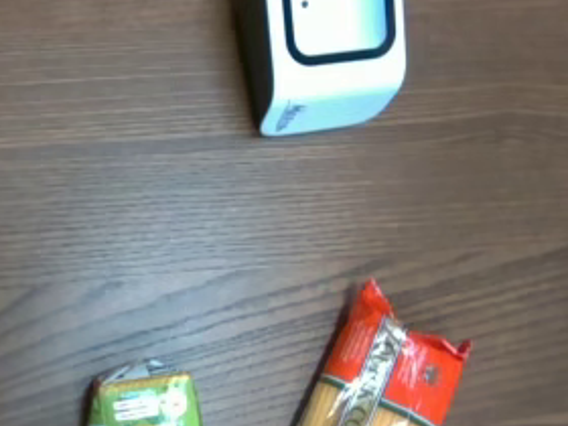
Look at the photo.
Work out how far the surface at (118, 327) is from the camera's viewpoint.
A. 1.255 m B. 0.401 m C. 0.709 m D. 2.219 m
B
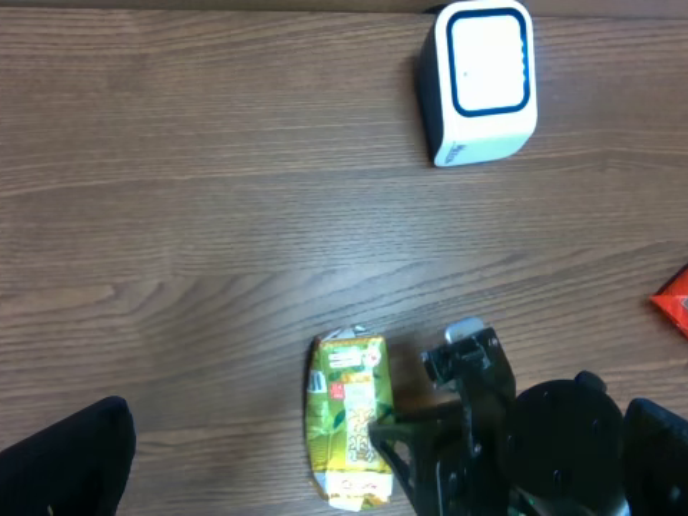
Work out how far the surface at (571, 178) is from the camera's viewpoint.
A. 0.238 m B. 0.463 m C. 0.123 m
B
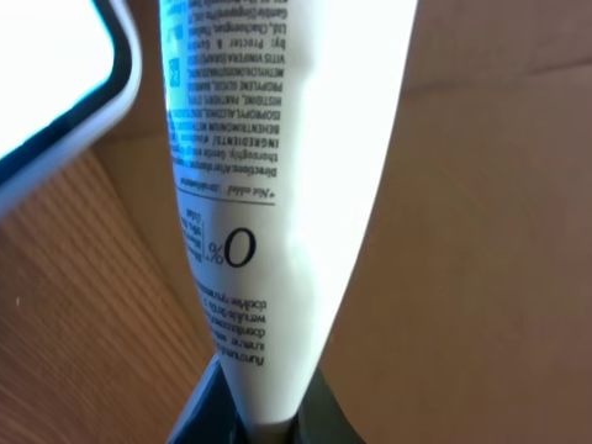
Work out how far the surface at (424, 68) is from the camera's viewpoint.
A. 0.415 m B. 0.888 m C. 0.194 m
C
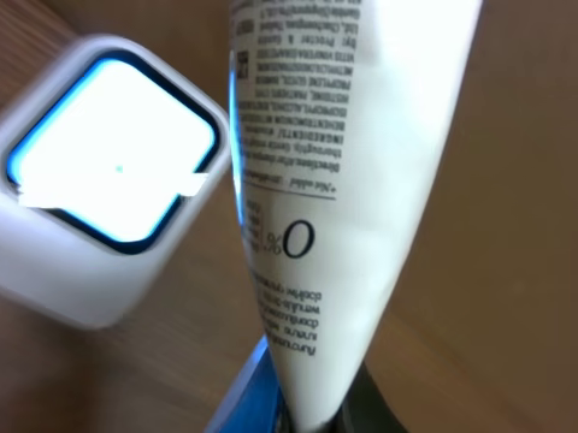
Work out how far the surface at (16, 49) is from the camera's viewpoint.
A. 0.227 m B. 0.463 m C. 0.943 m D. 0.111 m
A
